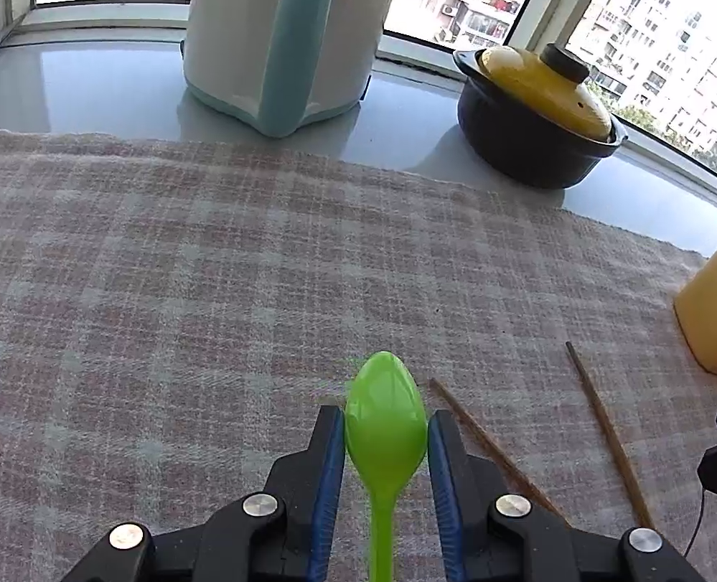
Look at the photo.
Prompt: The checked cloth at pixel (108, 302) and the green spoon at pixel (385, 424): which of them is farther from the lens? Format: JSON
Response: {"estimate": "checked cloth"}

Prompt: Identify whichever of point (97, 446) and point (268, 171) lies farther from the camera. Format: JSON
Response: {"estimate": "point (268, 171)"}

Prompt: I wonder if point (121, 13) is further away from the camera than point (266, 407). Format: JSON
Response: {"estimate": true}

